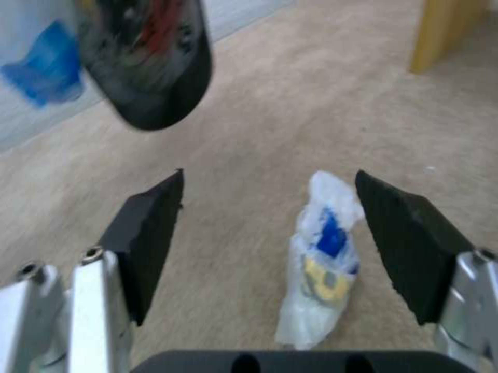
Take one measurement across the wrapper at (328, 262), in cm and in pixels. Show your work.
Real size ~ 7.7 cm
Opposite edges: (288, 256), (358, 267)
Apparent size = sqrt((358 - 288)**2 + (267 - 256)**2) = 71 px
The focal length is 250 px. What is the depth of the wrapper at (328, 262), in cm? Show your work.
Distance from the camera = focal length * real size / apparent size = 250 * 7.7 / 71 = 27.1 cm
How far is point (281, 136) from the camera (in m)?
0.496
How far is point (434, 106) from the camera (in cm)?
48.7
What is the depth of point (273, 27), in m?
0.874
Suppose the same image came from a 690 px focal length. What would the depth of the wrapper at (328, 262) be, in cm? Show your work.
Distance from the camera = focal length * real size / apparent size = 690 * 7.7 / 71 = 74.8 cm
